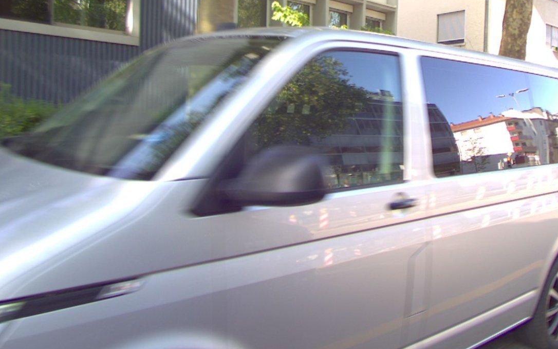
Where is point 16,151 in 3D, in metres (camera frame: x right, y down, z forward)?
(-1.09, -0.09, 2.18)

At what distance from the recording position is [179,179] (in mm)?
3364

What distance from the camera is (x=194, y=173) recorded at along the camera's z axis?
353 cm

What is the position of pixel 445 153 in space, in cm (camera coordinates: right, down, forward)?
(80, -10, 242)

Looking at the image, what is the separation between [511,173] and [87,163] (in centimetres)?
222

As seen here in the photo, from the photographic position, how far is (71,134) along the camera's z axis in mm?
2066

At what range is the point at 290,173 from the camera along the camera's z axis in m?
2.91

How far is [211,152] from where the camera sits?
3513mm

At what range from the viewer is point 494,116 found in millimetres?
2850

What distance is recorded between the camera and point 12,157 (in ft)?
7.03

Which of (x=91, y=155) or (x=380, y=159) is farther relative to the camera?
(x=380, y=159)

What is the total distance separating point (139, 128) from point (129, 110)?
0.51 ft

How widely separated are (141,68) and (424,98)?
4.87ft

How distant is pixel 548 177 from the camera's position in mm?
3065

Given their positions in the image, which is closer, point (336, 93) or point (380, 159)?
point (336, 93)

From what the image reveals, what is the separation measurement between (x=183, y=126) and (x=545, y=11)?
31.5 metres

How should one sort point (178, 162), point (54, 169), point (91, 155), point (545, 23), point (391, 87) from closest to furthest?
point (54, 169)
point (91, 155)
point (391, 87)
point (178, 162)
point (545, 23)

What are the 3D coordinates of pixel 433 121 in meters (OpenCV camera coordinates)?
(0.73, -0.25, 2.39)

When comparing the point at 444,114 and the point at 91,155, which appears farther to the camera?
the point at 444,114

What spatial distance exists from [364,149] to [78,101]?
1.66 metres

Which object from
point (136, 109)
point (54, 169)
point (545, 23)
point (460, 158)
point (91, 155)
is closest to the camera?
point (54, 169)

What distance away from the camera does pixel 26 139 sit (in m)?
2.19

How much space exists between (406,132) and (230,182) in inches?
62.1
